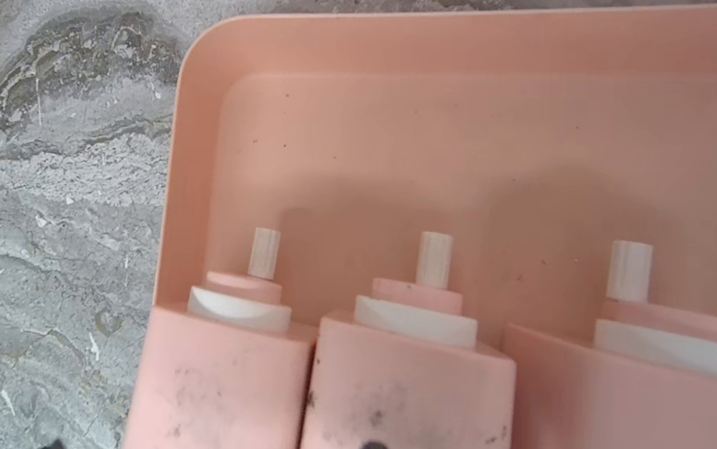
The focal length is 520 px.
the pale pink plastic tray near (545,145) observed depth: 238 millimeters
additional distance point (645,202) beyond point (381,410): 84 millimeters
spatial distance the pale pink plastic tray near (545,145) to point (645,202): 39 millimeters
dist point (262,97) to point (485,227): 110 millimeters
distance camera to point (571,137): 238 millimeters
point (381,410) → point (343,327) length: 22 millimeters
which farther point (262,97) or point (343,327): point (262,97)
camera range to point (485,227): 235 millimeters
